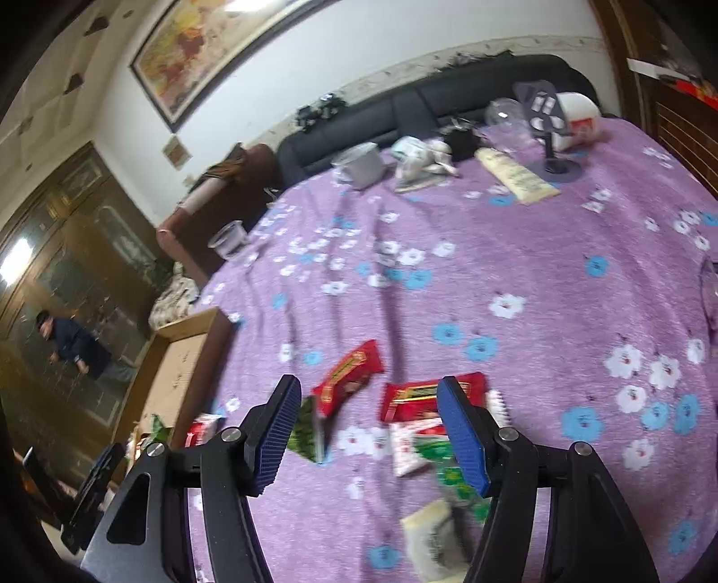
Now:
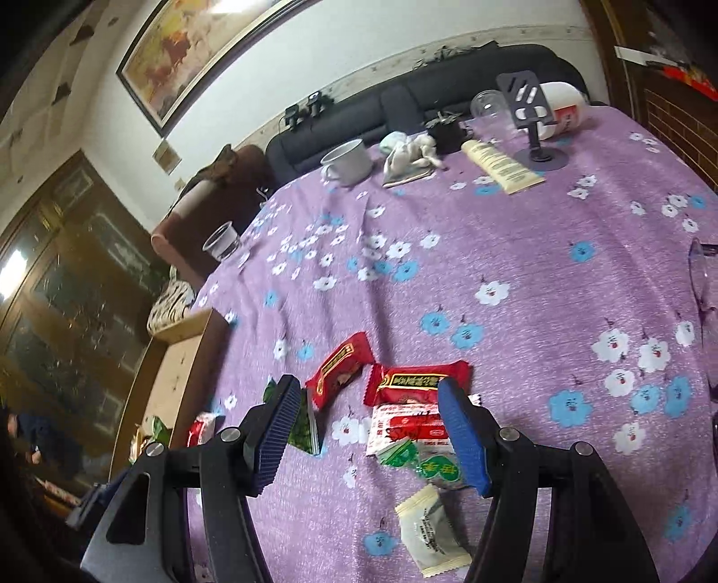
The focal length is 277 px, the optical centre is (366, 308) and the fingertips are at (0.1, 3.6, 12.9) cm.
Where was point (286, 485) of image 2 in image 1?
[288, 493]
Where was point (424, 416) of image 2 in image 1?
[434, 428]
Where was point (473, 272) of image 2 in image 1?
[488, 284]
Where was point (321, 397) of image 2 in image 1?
[329, 405]
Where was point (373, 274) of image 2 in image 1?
[385, 281]
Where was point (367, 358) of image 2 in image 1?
[377, 367]
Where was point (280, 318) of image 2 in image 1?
[287, 321]
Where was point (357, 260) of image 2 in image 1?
[369, 265]
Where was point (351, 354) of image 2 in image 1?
[362, 362]
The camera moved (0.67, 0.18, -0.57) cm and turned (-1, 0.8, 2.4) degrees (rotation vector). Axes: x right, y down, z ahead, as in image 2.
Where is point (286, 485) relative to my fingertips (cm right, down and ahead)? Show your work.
Same point in image 1: (288, 493)
Lens distortion: too large to triangulate
Depth ~ 17.8 cm
Right of the camera ~ -6.2 cm
Down from the camera ~ 13.8 cm
Offset = (right, down, depth) - fingertips = (-6.2, 13.8, 17.8) - (0.1, 3.6, 12.9) = (-6.3, 10.2, 4.9) cm
Is that point where the fingertips would close? no
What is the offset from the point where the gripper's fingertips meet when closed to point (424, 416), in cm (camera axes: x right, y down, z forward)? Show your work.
Same point in image 1: (434, 428)
Lens distortion: too large to triangulate
Depth ~ 16.0 cm
Right of the camera ~ 3.6 cm
Down from the camera ~ 6.7 cm
Offset = (right, down, depth) - fingertips = (3.6, 6.7, 16.0) - (0.1, 3.6, 12.9) = (3.5, 3.1, 3.1) cm
Is that point where the fingertips would close? no
